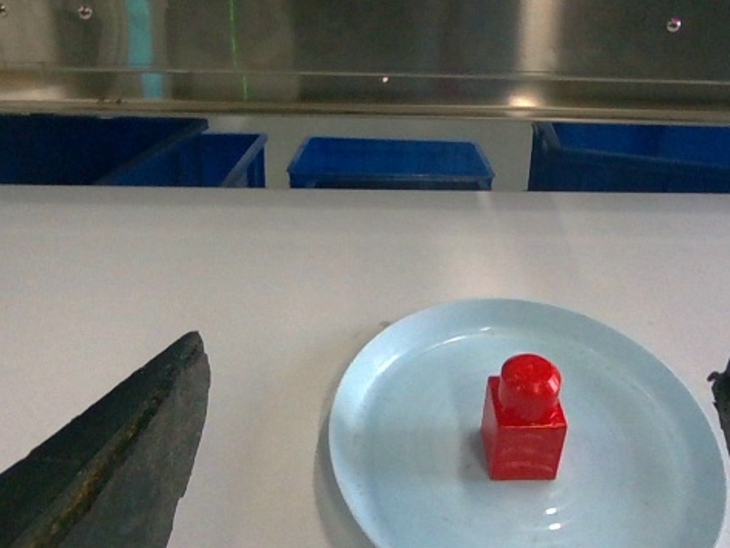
Vertical misalignment, gripper frame, to the red block: how much and which way? Tell me briefly.
Answer: A correction of 14.9 cm down.
what sideways move puts the gripper in line with the pale blue plate? Tell me briefly.
Answer: Just about 9.2 cm to the right.
Along the gripper's axis, how far is the pale blue plate ahead of the jaws? Tell me briefly.
Answer: About 10.4 cm, forward only.
Is the gripper going to be short of the red block even after moving 20 cm in the direction it points?
Answer: Nope.
How far do I shift left or right to line up with the red block? Tell me briefly.
Answer: About 4.0 cm to the right, I think.
